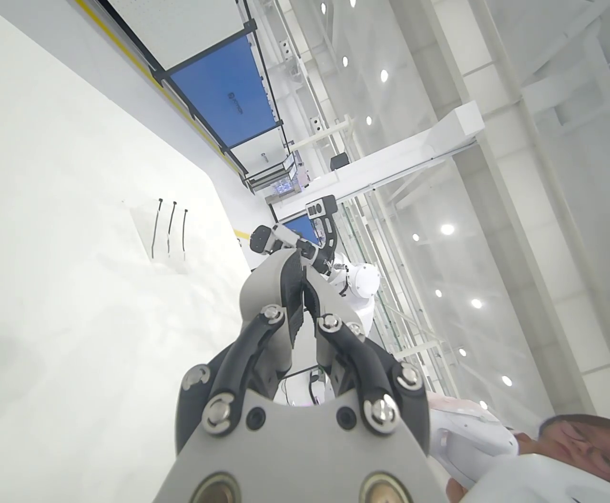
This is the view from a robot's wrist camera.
Tell me the distance from the viewpoint to the point at (475, 271). I need it in metres. Answer in a sentence. From the lens, the point at (475, 271) is about 3.10 meters away.
Is the point at (459, 389) nearer than 6.1 meters to the camera or not? yes
how far away is the point at (532, 149) from the camera in this shot
I need it in metres. Answer in a sentence. From the viewpoint of this photo, the point at (532, 149) is 2.04 meters away.
If you measured from the camera, would the point at (434, 134) or the point at (479, 321) be closer? Answer in a sentence. Between the point at (434, 134) and the point at (479, 321), the one closer to the camera is the point at (434, 134).
